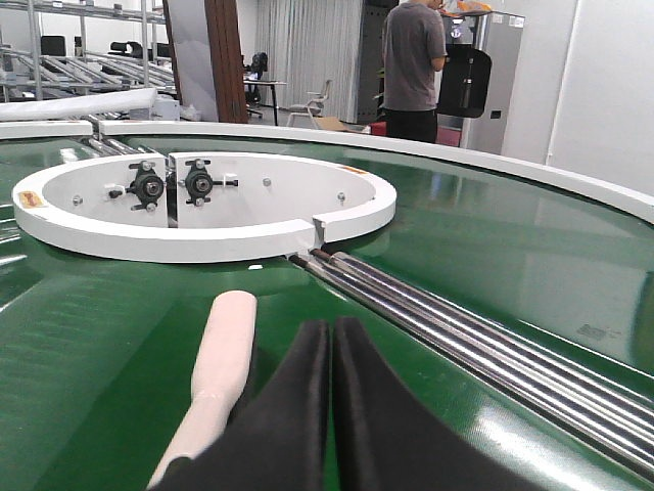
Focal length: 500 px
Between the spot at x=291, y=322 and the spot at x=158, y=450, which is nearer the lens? spot at x=158, y=450
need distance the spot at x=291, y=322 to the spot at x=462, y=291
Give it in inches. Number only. 9.2
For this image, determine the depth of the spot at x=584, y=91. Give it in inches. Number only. 124.8
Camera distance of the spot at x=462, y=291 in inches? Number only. 24.9
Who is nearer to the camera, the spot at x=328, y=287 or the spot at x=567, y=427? spot at x=567, y=427
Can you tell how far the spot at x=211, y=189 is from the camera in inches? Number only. 44.9
